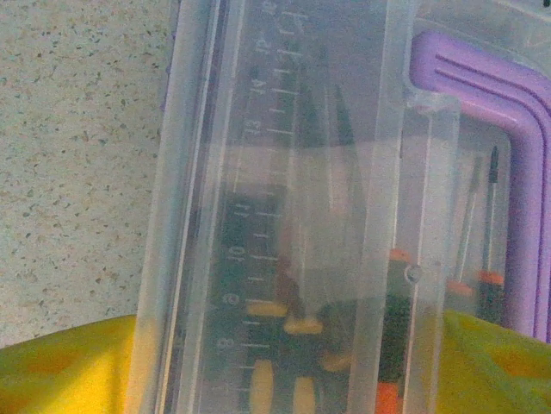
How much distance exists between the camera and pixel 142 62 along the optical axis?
192 millimetres

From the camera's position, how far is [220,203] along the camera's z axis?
0.218 feet

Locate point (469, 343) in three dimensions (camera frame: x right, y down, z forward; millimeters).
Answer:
(41, 29, 70)

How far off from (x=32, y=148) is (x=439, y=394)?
211 mm

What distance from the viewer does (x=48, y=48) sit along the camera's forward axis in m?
0.182

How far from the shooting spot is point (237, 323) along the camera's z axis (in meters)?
0.064

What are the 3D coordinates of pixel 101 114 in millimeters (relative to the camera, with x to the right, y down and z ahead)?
(-98, -52, 186)

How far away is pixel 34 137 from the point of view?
180mm

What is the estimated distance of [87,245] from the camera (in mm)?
183

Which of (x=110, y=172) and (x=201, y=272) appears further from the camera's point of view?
(x=110, y=172)

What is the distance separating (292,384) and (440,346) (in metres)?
0.036

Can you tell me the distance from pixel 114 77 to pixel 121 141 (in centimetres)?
3.7

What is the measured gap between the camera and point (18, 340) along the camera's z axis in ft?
0.574

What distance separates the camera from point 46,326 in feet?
0.583

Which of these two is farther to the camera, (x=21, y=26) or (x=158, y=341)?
(x=21, y=26)

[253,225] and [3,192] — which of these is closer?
[253,225]

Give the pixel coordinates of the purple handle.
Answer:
(516, 172)
